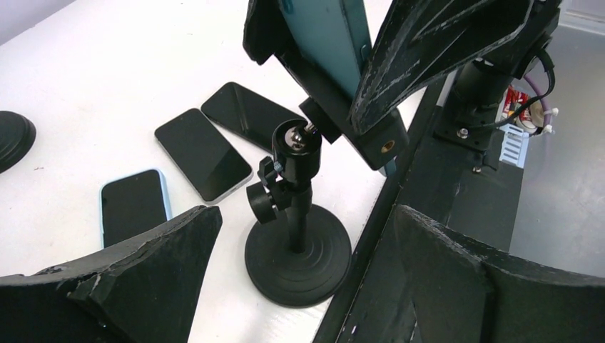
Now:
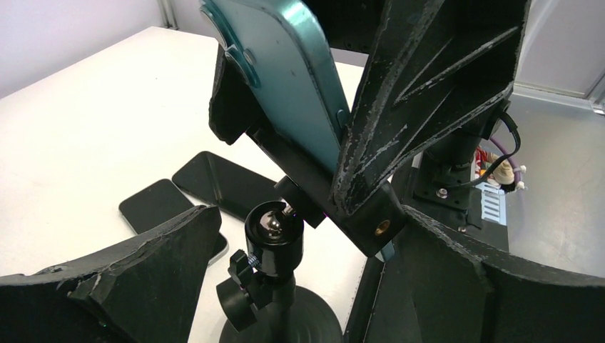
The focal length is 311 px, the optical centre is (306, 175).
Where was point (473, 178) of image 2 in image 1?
[498, 119]
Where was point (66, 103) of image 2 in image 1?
[97, 29]
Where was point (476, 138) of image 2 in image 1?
[508, 77]
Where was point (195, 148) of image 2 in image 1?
[223, 77]
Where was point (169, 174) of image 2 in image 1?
[199, 104]
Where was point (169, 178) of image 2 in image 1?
[198, 107]
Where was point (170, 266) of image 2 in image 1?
on the gripper
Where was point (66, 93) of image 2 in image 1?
[96, 18]
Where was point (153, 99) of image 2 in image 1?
[180, 26]
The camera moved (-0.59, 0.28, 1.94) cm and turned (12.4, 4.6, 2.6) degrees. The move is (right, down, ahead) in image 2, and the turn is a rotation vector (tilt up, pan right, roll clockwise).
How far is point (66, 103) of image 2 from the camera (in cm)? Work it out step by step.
Match in image 1: (97, 29)
Lens distortion: small
Corrected for the turn = (97, 29) rotated by (-12.4, -4.6, -2.6) degrees = (71, 108)
Parallax in x = 71 − 66 = 5 px, too small to triangulate
Estimated depth ≈ 55.4 cm
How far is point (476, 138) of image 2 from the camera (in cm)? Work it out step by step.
Match in image 1: (508, 77)
Lens distortion: small
Corrected for the turn = (508, 77) rotated by (-12.4, -4.6, -2.6) degrees = (464, 142)
Parallax in x = 464 − 476 = -12 px
Pixels from centre = 464 − 306 = 158 px
Depth = (focal length × move right − pixels from centre × move ahead) ÷ parallax = (311 × (-0.59) − 158 × 1.94) ÷ (-12) = (-183.49 − 306.52) ÷ (-12) = -490.01 ÷ (-12) = 40.8 cm
